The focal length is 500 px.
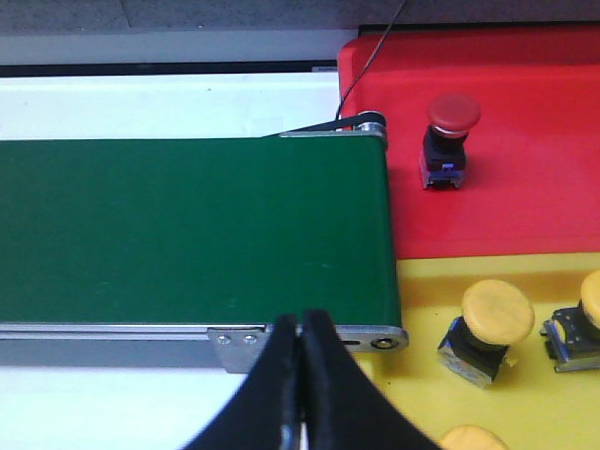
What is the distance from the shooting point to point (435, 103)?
0.365 m

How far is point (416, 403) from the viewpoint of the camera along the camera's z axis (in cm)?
31.8

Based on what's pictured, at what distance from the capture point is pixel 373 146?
354 millimetres

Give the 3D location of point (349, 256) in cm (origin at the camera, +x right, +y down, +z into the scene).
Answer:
(3.0, 1.9, 30.4)

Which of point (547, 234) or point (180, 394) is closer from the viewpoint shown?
point (180, 394)

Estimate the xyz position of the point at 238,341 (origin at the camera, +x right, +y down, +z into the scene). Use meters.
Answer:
(-0.036, 0.068, 0.292)

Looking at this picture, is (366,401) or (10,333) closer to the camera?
(366,401)

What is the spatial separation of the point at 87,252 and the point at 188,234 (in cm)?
6.4

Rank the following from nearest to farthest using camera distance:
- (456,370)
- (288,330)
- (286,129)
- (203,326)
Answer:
(288,330), (203,326), (456,370), (286,129)

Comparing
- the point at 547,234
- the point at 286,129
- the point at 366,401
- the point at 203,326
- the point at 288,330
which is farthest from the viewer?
the point at 286,129

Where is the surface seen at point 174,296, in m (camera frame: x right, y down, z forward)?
(-0.074, 0.042, 0.295)

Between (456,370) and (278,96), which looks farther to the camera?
(278,96)

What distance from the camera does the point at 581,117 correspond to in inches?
17.73

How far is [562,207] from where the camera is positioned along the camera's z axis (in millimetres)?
394

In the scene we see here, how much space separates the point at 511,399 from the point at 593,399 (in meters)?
0.049

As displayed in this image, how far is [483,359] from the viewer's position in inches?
11.71

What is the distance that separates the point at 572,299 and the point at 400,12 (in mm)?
281

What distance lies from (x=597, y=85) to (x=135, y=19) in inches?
17.33

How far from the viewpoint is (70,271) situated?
12.13 inches

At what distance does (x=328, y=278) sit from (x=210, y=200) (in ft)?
0.327

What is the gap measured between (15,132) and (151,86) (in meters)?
0.138

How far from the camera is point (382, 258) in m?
0.302

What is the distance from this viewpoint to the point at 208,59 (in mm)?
522
